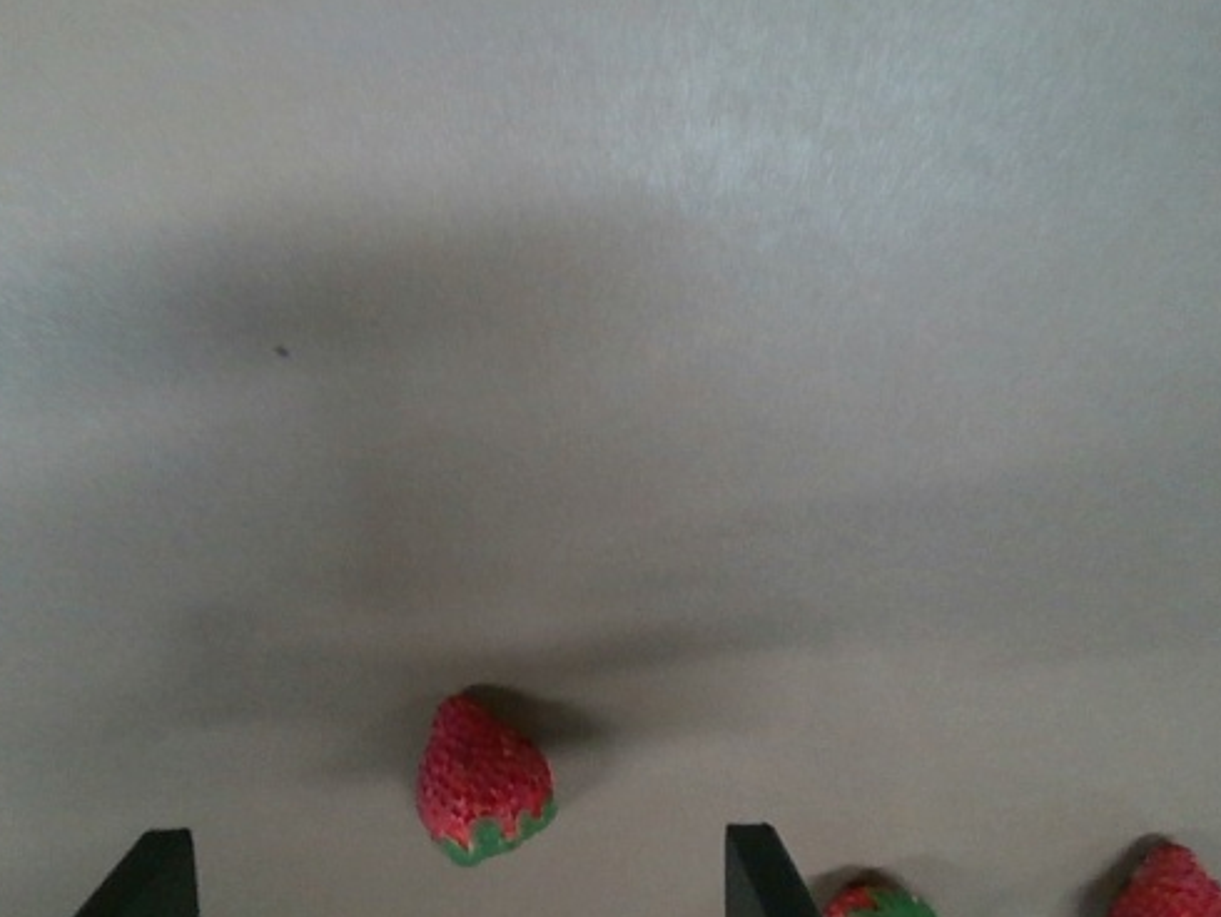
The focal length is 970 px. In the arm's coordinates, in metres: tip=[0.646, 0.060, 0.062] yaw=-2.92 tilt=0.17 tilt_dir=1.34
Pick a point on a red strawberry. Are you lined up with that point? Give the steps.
Red strawberry: at (484, 786)
Going straight down, the gripper lands at: (499, 667)
Gap right in the image ≈ -0.001 m
Gap up in the image ≈ -0.019 m
Image right, in the arm's axes = (cos(yaw), sin(yaw)) = (cos(-2.92), sin(-2.92)) = (-0.976, -0.220)
Image up, in the arm's axes = (-sin(yaw), cos(yaw)) = (0.220, -0.976)
Move = gap right × image right + gap up × image up = -0.001 × (-0.976, -0.220) + (-0.019) × (0.220, -0.976) = (-0.003, 0.019) m
Goal = tip + move = (0.646, 0.060) + (-0.003, 0.019) = (0.643, 0.079) m
Distance to move = √((-0.003)² + 0.019²) = 0.019 m
Lined up (within 0.02 m)? 0.019 < 0.02, so yes
